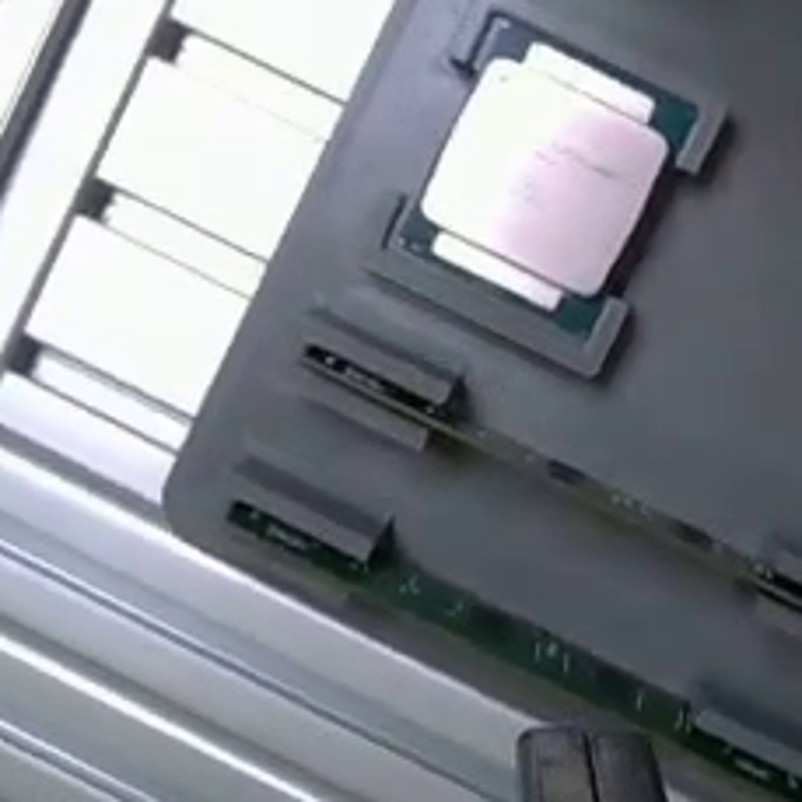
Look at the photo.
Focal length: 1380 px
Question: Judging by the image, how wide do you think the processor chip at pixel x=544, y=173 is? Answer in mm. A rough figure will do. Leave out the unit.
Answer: 42

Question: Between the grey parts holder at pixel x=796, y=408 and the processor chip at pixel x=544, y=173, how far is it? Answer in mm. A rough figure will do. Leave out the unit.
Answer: 75

